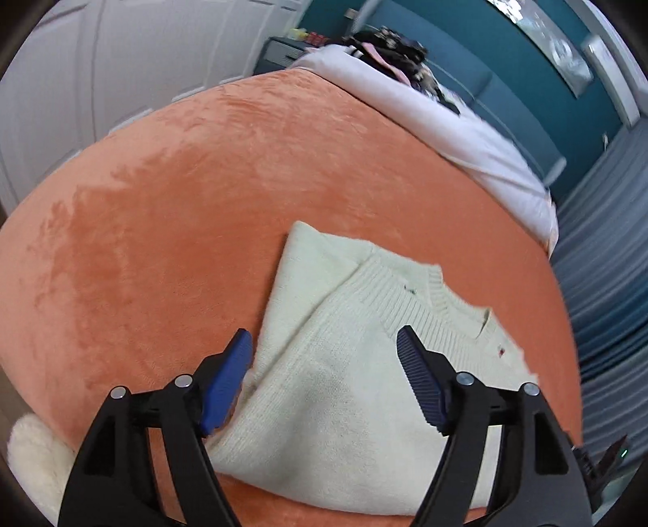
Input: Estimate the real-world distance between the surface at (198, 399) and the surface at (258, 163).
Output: Somewhere around 12.0 inches.
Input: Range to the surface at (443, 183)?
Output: I'd say 24.9 inches.
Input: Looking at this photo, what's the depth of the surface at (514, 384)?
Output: Approximately 11.4 inches.
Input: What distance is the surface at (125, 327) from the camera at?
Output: Maybe 5.4 inches.
